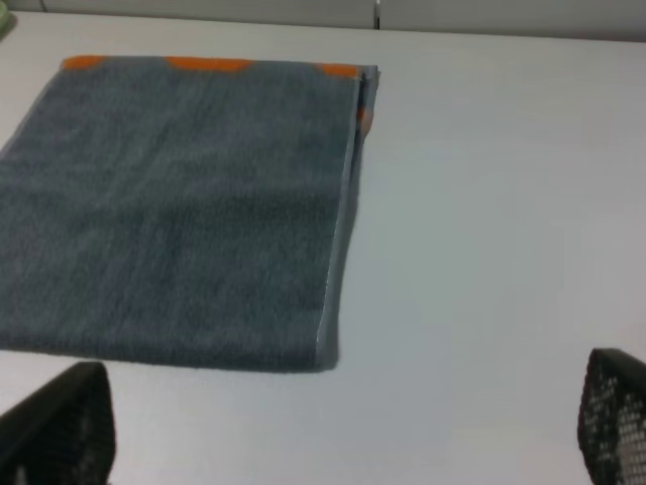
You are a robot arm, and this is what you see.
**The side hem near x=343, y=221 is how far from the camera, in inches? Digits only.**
18.9

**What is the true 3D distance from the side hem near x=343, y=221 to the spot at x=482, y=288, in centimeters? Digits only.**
11.7

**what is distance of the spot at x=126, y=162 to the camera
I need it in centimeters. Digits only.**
53.6

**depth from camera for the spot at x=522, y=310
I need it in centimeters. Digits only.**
42.9

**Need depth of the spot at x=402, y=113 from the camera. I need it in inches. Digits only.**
22.4

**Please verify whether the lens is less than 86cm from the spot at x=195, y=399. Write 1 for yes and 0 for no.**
1

